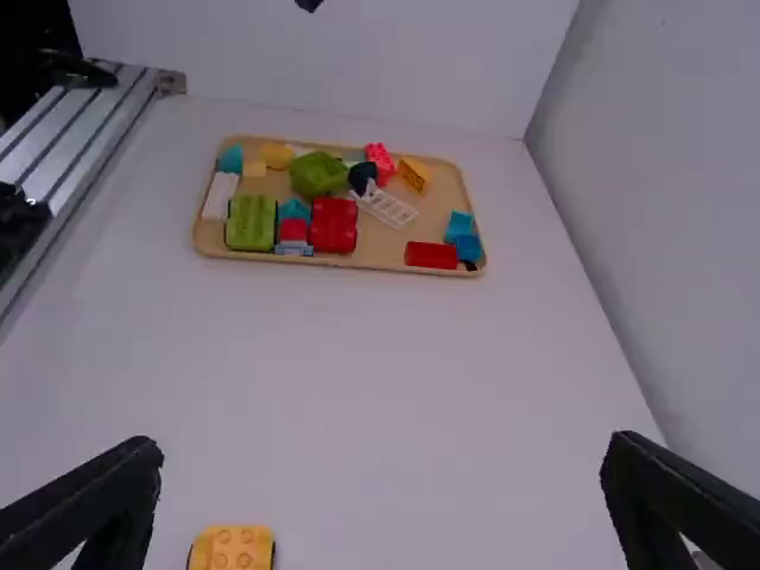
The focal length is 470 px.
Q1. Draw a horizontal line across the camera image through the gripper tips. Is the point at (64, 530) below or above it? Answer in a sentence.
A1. The point at (64, 530) appears below the gripper tips in the camera image.

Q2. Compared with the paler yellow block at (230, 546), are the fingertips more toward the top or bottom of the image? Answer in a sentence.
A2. The fingertips are closer to the top edge than the paler yellow block at (230, 546).

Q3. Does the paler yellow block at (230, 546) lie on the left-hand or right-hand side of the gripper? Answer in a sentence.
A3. Relative to the gripper, the paler yellow block at (230, 546) is on the left.

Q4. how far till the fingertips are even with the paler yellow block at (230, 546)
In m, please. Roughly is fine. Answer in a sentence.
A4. Looking down the gripper's axis, the fingertips are behind the paler yellow block at (230, 546) by 0.15 meters.

